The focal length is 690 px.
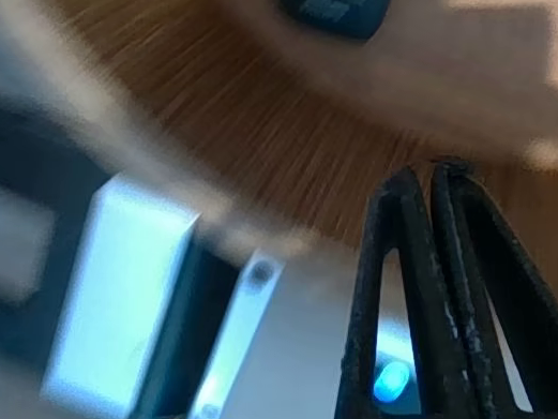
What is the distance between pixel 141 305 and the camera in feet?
1.272

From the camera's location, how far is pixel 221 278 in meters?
0.388

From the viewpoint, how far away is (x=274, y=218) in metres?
0.236

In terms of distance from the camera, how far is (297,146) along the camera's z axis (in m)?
0.276

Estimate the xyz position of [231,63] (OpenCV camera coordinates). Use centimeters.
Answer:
(-1.9, -6.1, 28.7)

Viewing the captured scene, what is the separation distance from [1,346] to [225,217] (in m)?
0.258

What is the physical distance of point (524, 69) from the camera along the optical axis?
0.285m

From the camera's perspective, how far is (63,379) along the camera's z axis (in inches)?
16.81

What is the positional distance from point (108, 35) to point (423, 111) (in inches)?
5.68

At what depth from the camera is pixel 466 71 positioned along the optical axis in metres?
0.293

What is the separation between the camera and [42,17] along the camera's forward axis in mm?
221

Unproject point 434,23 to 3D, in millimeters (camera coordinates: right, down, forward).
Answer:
(67, -79, 287)

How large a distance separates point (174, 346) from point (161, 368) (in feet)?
0.051

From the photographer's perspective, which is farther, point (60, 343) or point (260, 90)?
point (60, 343)

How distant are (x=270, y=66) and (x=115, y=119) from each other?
98 millimetres

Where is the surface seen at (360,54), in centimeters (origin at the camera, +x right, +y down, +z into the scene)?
(3.7, -7.0, 30.5)

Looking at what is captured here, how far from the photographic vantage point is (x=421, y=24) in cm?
29.0

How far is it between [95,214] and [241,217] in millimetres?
165

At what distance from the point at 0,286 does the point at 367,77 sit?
0.253 m
